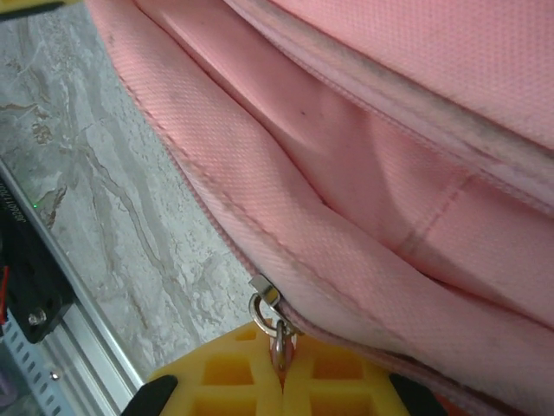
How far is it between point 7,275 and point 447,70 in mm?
344

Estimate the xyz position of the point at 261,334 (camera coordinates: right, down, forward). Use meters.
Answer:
(-0.004, 0.030, 0.081)

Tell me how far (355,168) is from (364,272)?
0.026 metres

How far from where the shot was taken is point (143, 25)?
0.074 m

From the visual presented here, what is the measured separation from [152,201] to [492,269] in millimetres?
190

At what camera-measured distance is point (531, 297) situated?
6.6cm

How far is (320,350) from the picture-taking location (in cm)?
7.4

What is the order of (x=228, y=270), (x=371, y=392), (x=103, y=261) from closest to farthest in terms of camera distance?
(x=371, y=392) < (x=228, y=270) < (x=103, y=261)

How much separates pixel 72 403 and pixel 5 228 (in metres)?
0.155

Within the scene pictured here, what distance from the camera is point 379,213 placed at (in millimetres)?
76

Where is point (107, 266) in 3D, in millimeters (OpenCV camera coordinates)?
(-122, 42, 239)

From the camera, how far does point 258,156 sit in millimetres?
69

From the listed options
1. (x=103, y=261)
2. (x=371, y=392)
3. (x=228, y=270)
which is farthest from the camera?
(x=103, y=261)

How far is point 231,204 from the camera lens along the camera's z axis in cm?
6.8

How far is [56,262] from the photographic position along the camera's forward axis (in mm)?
266

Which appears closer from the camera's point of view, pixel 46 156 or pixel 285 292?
pixel 285 292

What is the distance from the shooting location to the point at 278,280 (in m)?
0.069

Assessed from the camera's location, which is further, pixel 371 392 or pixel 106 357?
pixel 106 357

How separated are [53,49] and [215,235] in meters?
0.185

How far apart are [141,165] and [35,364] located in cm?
22.4

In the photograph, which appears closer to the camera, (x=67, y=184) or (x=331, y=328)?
(x=331, y=328)

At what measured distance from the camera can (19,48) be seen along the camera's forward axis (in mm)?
257

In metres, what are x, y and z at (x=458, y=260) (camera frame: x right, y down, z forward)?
(0.038, 0.011, 0.070)
